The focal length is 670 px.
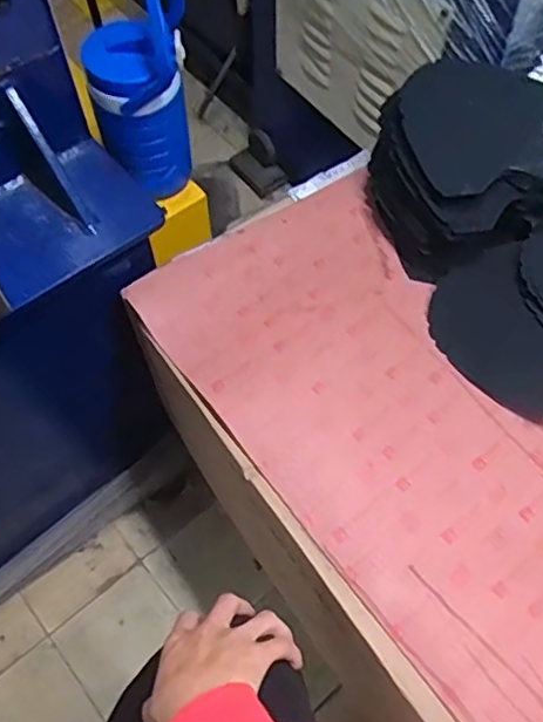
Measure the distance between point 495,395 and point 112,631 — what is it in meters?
0.814

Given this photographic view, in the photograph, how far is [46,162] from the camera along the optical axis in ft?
2.429

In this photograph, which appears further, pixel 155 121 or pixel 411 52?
pixel 411 52

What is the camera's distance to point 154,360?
841 millimetres

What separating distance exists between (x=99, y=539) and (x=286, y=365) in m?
0.665

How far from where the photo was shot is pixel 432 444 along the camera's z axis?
2.368ft

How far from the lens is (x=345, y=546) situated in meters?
0.669

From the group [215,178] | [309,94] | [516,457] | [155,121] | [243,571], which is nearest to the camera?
[516,457]

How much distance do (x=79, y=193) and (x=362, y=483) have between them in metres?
0.454

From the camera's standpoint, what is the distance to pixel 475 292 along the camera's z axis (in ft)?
2.581

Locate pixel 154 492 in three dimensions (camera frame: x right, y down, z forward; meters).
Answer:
(-0.216, 0.244, 1.241)

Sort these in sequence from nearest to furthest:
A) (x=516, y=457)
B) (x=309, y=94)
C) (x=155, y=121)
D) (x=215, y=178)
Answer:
(x=516, y=457) → (x=155, y=121) → (x=309, y=94) → (x=215, y=178)

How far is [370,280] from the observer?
82.4 cm

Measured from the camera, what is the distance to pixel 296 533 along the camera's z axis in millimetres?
680

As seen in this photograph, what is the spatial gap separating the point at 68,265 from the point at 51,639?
2.454 ft

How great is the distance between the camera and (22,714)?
44.22 inches

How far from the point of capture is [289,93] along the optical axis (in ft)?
4.792

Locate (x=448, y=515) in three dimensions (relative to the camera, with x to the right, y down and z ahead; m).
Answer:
(0.183, 0.159, 0.685)

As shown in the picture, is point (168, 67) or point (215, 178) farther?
point (215, 178)

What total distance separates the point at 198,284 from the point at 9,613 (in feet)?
2.450

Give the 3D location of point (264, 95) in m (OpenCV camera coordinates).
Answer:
(-0.016, -0.622, 1.580)

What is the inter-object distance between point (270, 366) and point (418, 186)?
265 millimetres

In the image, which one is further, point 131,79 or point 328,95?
point 328,95
